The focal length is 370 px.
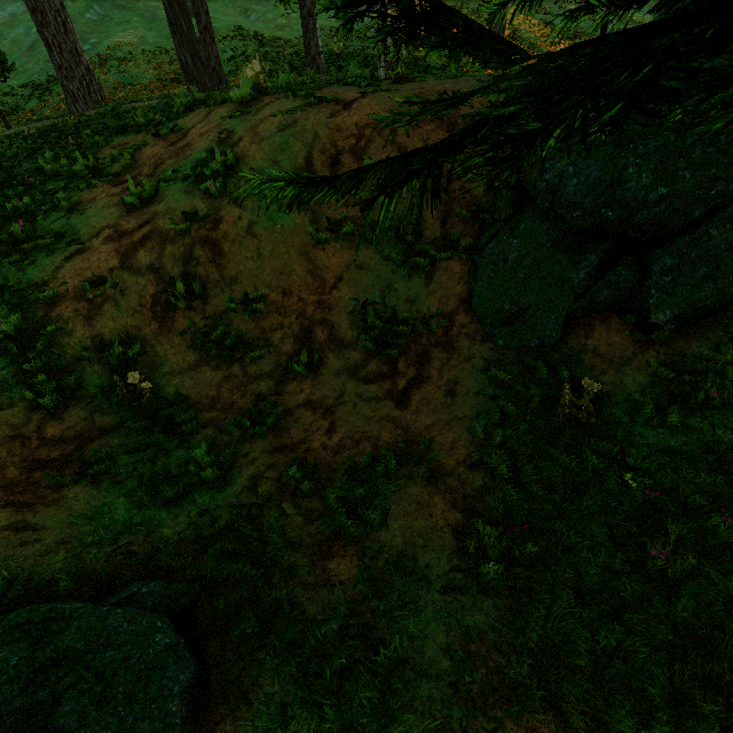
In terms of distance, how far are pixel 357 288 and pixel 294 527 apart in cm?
430

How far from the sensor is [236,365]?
6453 millimetres

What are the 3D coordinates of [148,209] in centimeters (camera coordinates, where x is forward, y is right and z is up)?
(718, -427, 308)

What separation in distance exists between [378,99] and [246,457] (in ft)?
24.7

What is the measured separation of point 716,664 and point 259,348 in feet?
21.2

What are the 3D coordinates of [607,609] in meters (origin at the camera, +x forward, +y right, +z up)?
(3.08, 2.03, -2.05)

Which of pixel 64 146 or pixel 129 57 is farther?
pixel 129 57

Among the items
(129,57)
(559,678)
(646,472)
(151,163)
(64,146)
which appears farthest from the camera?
(129,57)

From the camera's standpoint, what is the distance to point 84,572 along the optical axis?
11.8ft

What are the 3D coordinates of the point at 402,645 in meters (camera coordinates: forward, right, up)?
(2.97, 0.29, -2.26)

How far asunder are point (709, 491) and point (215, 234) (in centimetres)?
790

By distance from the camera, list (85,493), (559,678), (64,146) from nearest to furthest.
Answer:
(559,678) → (85,493) → (64,146)

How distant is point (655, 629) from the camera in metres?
2.95

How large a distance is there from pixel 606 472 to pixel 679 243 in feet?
11.3

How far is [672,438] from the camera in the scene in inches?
173

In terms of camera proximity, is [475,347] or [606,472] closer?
[606,472]

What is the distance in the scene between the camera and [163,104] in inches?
496

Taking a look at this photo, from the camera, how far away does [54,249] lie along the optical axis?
6918 mm

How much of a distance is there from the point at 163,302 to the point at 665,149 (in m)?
8.02

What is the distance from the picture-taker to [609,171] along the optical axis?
5324 mm

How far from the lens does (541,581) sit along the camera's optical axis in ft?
11.0

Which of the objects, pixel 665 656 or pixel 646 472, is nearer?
pixel 665 656

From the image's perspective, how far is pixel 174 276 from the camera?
6.54 metres
